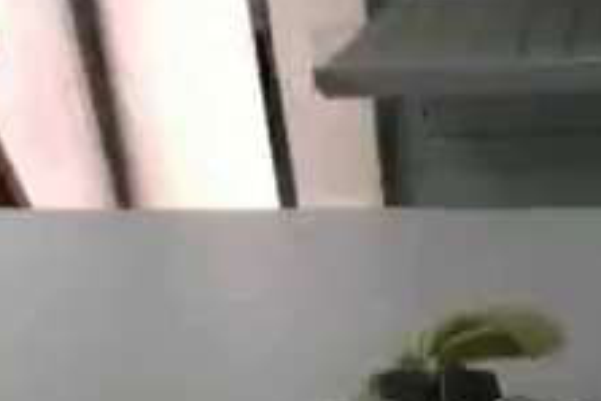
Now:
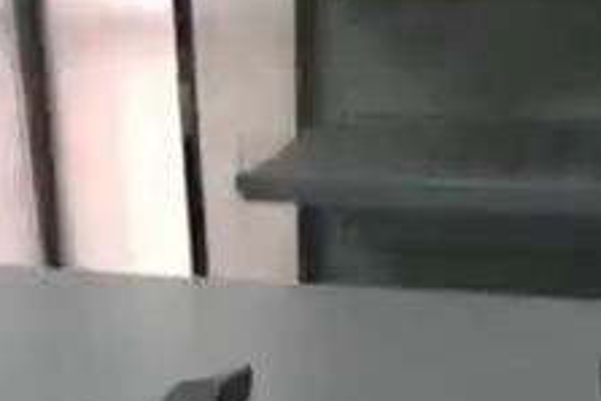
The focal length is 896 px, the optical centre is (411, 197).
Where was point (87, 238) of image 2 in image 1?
[152, 145]
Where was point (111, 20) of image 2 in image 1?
out of view
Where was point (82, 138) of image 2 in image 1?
[134, 39]
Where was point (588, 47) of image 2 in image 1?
out of view
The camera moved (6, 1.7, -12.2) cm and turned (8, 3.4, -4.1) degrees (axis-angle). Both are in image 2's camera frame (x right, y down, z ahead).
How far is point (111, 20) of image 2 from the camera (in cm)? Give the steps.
Same point in image 1: out of view, so can't triangulate
Depth ≈ 186.0 cm
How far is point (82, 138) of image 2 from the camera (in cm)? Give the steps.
Same point in image 1: (134, 39)
Lens distortion: small
Without the rotation = (134, 39) rotated by (-8, -3.4, 4.1) degrees = (87, 143)
Parallax in x = 87 − 82 = 5 px, too small to triangulate
Depth ≈ 194.8 cm
